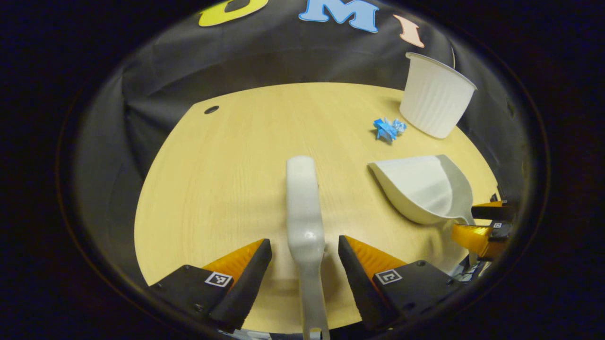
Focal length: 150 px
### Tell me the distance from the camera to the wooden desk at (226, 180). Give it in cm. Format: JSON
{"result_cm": 23.3}

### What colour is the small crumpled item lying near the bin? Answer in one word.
Blue

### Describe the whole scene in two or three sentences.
A light wooden table holds a bin, a dustpan and a small crumpled item, with a brush-like tool in the middle foreground. Gripper fingers reach in from the bottom, and another gripper is at the right by the dustpan's handle. Dark material with coloured letters on it hangs behind the table.

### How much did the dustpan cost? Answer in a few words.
Can't tell from the photo.

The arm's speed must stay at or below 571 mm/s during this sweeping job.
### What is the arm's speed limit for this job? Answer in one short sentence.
The arm's speed limit is 571 mm/s.

